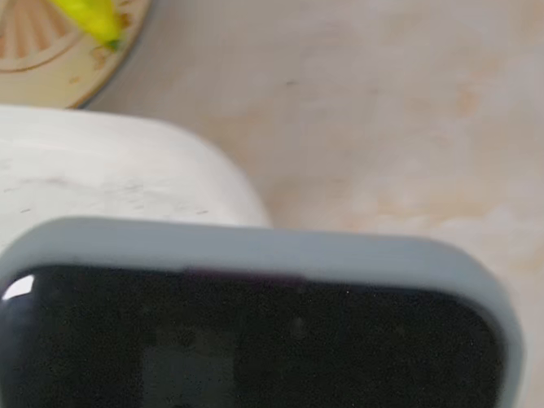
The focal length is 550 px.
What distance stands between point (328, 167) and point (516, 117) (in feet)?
0.306

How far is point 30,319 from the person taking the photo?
0.078 metres

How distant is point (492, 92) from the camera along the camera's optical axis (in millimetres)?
273

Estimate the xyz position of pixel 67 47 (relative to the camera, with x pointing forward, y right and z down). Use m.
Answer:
(0.282, -0.110, -0.078)

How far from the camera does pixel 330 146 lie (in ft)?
0.929

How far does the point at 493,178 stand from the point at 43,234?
0.795 feet

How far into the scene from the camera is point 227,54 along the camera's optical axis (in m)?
0.287

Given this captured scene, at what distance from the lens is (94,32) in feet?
0.808

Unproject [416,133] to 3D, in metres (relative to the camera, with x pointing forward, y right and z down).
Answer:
(0.278, 0.071, -0.034)

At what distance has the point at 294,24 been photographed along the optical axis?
0.282 metres

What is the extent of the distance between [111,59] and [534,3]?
21.0 cm

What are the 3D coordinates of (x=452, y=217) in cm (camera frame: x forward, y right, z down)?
(27.8, 8.8, 0.6)

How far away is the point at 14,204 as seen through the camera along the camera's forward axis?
29.8cm

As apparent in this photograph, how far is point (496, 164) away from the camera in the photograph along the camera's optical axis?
0.275 m

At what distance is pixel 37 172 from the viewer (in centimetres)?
29.3

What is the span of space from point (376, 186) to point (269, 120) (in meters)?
0.063
